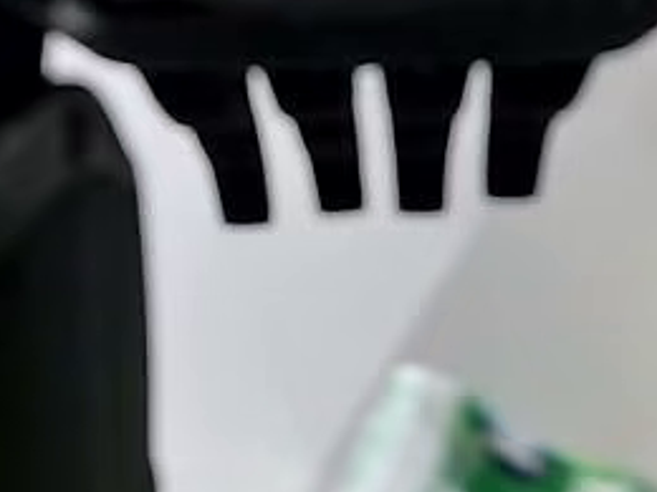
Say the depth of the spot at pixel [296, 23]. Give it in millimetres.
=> Close to 65 mm.
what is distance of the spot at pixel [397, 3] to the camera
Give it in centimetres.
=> 6.2 cm or so.
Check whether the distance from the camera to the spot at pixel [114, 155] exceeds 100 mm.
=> nope
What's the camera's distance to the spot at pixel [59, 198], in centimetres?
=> Its depth is about 6.7 cm.
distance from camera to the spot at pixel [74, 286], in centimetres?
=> That's 7.0 cm.
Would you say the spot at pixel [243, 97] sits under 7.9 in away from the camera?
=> yep
